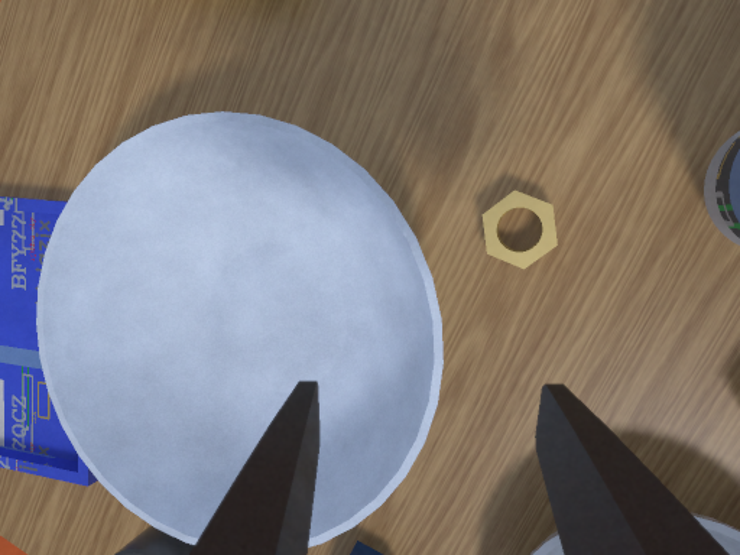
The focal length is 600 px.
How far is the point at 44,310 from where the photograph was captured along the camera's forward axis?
236mm

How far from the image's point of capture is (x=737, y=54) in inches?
8.32

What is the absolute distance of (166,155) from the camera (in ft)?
0.75

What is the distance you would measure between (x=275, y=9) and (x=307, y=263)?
0.11m

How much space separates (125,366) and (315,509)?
104mm

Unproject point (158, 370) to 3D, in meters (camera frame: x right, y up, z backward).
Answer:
(-0.094, -0.041, -0.267)

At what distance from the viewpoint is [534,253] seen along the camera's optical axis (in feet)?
0.73

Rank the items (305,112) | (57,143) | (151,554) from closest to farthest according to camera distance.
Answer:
(151,554) < (305,112) < (57,143)

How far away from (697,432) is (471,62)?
0.17m

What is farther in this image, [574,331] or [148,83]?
[148,83]

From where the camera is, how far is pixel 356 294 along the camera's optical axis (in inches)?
9.90

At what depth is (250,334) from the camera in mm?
267

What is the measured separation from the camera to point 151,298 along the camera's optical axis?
0.27 metres

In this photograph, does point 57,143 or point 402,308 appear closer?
point 402,308

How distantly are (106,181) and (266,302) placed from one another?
81 mm

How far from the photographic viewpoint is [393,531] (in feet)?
0.86

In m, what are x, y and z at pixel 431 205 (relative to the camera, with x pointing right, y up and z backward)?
(0.025, 0.029, -0.245)
